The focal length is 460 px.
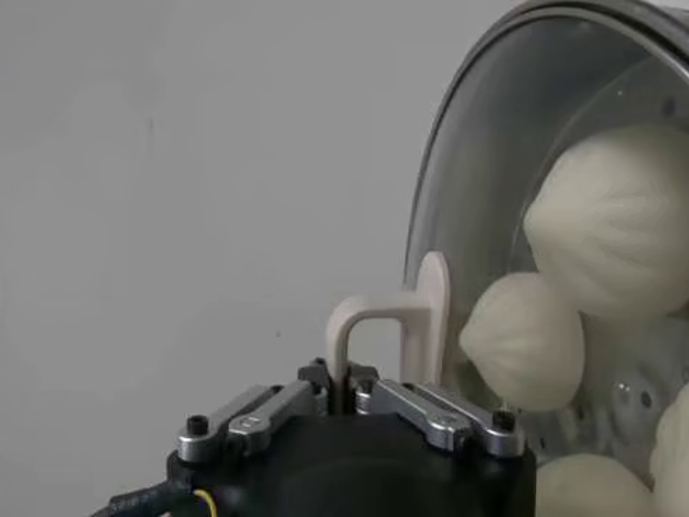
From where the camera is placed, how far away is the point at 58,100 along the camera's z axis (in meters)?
0.469

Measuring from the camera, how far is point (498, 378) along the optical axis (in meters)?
0.258

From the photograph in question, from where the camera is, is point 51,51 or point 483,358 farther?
point 51,51

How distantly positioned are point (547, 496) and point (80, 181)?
19.81 inches

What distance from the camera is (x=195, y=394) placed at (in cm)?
52.5

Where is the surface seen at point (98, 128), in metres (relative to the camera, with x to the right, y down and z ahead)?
(-0.264, -0.139, 0.476)

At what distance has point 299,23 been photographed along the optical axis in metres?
0.472

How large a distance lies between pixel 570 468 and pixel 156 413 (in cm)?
45.9

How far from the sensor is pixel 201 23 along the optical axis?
0.464 metres

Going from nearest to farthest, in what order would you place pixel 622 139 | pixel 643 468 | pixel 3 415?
pixel 622 139, pixel 643 468, pixel 3 415

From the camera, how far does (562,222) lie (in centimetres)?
18.5

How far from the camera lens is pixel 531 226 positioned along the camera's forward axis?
20.6 cm

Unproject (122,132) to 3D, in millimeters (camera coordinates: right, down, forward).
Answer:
(-238, -134, 477)

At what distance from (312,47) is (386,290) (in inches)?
10.66

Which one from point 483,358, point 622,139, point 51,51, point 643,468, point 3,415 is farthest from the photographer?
point 3,415

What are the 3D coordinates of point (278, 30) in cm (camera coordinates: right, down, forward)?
(-6.8, -23.4, 47.1)

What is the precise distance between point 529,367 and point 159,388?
16.83 inches

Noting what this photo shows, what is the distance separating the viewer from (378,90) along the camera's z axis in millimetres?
489

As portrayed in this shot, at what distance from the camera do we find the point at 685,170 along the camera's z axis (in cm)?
16.6

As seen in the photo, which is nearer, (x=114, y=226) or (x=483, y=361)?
(x=483, y=361)

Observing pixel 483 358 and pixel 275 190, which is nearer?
pixel 483 358

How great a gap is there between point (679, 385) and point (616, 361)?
35mm

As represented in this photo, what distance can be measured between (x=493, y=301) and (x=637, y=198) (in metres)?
0.110
